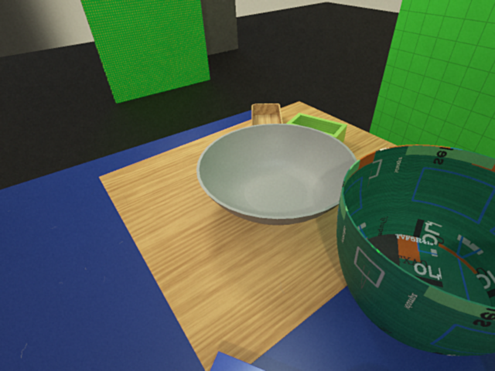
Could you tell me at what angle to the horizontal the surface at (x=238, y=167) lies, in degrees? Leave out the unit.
39
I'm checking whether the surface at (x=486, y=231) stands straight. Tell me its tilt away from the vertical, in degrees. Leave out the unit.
14
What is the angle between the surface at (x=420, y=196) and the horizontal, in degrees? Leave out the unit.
78
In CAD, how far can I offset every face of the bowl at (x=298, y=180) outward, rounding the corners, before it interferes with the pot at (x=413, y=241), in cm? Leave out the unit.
1.0
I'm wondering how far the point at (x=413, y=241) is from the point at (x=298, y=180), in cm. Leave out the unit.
14.8
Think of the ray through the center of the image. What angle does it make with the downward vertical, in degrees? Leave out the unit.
50
